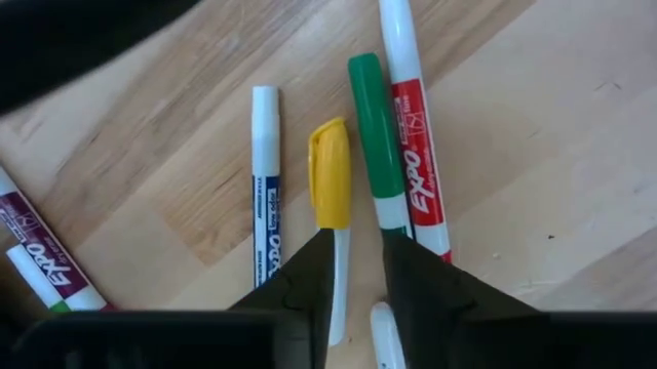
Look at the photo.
[request] Of point x=478, y=281 and the yellow-capped marker at pixel x=331, y=195, is the latter farther from the camera? Write 1 for yes and 0 for no.
[reply] 1
[request] How far back from the lens is point x=375, y=174? Roughly is fine.
[reply] about 11 cm
[request] please estimate depth for point x=74, y=86
Roughly is fine.
[reply] about 13 cm
[request] distance camera point x=170, y=238
Roughly is fine.
[reply] about 14 cm
[request] Looking at this photo, what's the depth of point x=630, y=160? Roughly is fine.
[reply] about 11 cm
[request] 6.1 cm: is point x=465, y=175 farther than that from the camera? Write 1 for yes and 0 for no.
[reply] 1
